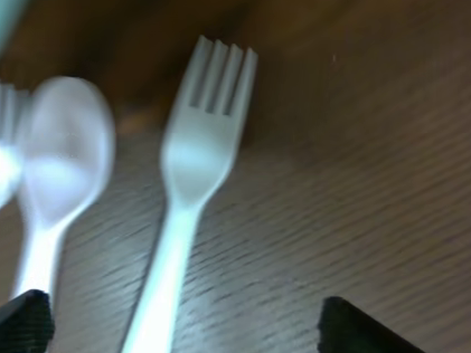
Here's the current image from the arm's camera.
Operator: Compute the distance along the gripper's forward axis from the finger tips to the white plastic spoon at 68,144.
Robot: 61 mm.
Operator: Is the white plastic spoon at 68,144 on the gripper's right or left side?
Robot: Left.
